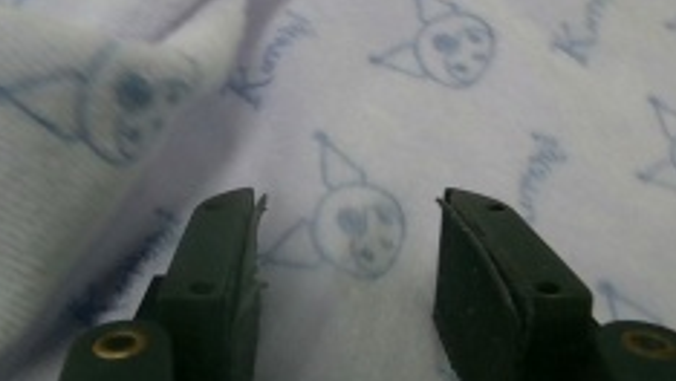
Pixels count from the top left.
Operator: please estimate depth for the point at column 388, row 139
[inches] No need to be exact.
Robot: 5
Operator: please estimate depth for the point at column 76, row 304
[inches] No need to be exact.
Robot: 4
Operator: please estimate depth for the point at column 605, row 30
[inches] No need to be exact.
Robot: 7
